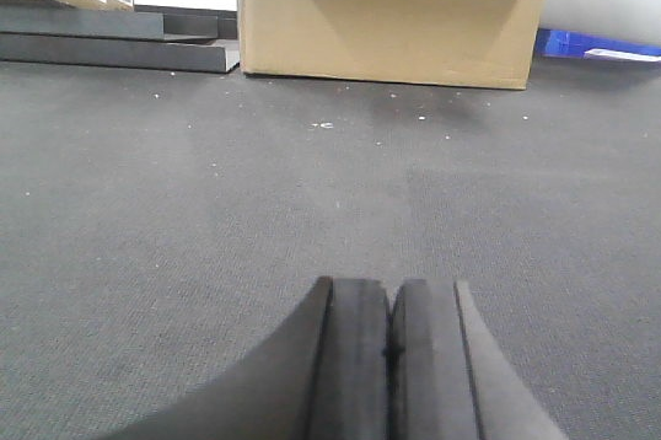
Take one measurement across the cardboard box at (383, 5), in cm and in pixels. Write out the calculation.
Actual size ≈ 44.8 cm
Edge pixels: (240, 5), (541, 5)
Size in the image = 541 - 240 = 301 px
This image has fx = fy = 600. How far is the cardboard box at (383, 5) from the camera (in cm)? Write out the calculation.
Depth = focal length × actual size / size in the image = 600 × 44.8 / 301 = 89.3 cm
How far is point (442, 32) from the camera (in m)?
0.92
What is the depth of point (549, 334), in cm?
35.9
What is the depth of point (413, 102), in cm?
84.5
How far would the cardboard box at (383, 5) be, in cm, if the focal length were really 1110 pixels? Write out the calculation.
Depth = focal length × actual size / size in the image = 1110 × 44.8 / 301 = 165.2 cm
